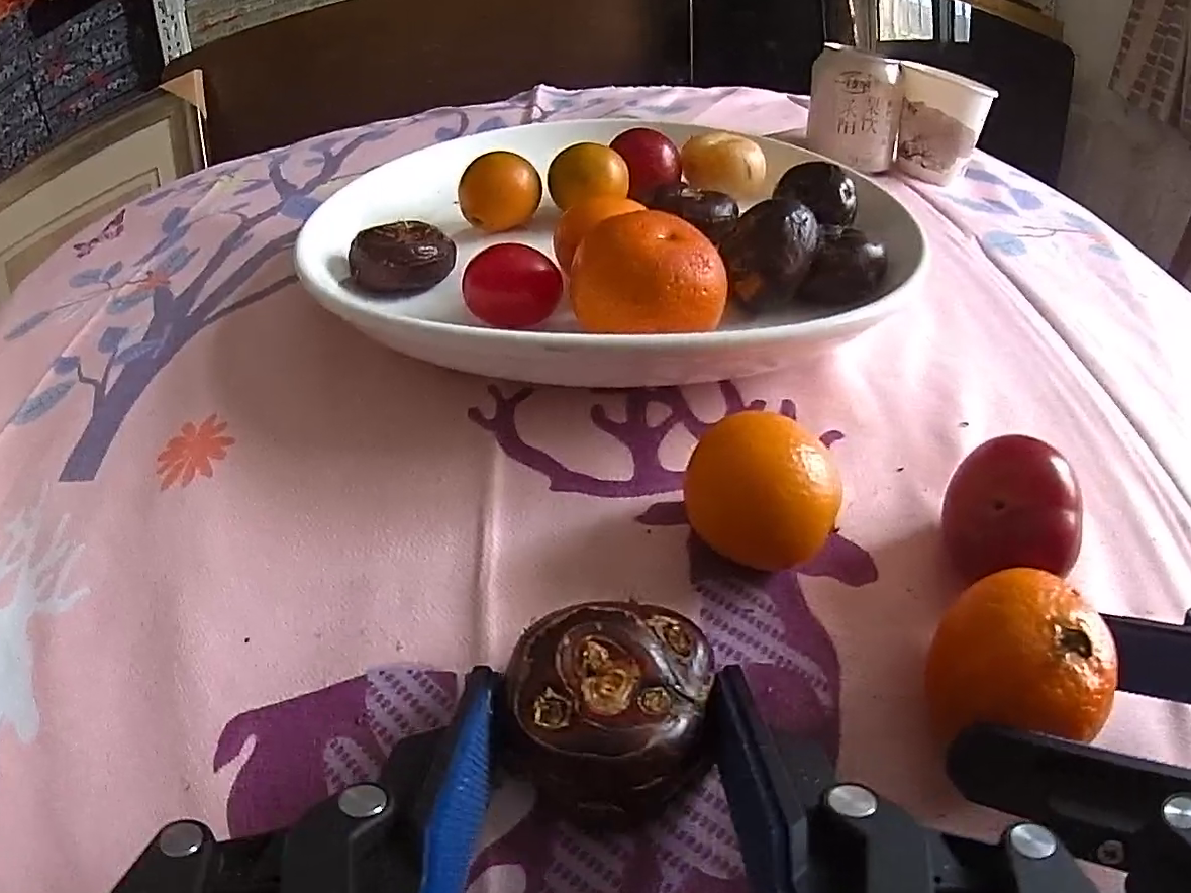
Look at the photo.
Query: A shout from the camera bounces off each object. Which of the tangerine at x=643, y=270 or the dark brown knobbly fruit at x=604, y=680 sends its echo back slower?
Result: the tangerine
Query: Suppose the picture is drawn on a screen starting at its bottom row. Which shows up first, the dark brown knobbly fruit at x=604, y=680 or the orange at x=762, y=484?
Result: the dark brown knobbly fruit
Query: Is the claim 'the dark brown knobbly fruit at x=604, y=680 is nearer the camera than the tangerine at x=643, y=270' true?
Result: yes
